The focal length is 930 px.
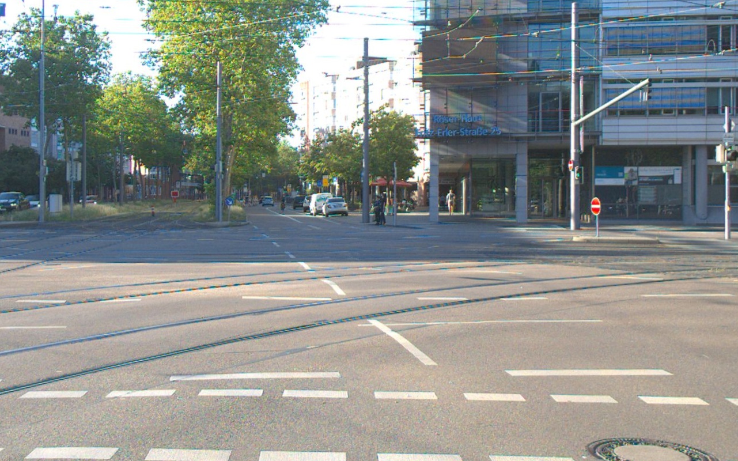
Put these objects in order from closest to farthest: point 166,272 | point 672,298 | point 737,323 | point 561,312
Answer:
point 737,323 → point 561,312 → point 672,298 → point 166,272

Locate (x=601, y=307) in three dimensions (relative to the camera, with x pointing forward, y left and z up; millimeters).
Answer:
(13467, -3278, -1035)

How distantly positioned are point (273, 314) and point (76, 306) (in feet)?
10.3

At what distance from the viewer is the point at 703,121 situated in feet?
170

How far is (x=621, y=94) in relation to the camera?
5247 cm

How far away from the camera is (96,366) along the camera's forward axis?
863 centimetres

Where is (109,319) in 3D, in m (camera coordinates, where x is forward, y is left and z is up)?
(11.81, 3.32, -1.09)

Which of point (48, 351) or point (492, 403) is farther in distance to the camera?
point (48, 351)

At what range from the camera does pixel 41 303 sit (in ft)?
45.0

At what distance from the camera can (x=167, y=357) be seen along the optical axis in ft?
30.4

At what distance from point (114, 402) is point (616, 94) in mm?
48742

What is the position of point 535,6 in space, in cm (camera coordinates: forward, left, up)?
(5317, -946, 1217)

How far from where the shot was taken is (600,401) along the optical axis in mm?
7416

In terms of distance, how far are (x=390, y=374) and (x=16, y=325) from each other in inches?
212

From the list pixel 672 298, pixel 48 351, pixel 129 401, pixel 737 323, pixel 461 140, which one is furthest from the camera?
pixel 461 140

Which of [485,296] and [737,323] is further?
[485,296]

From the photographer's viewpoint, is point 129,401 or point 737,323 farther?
point 737,323

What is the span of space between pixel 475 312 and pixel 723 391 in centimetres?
534

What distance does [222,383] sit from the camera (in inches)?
308

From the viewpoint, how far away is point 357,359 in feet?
30.1

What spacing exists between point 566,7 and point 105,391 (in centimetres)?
4903

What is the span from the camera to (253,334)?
10.9 m

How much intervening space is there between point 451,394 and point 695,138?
158ft
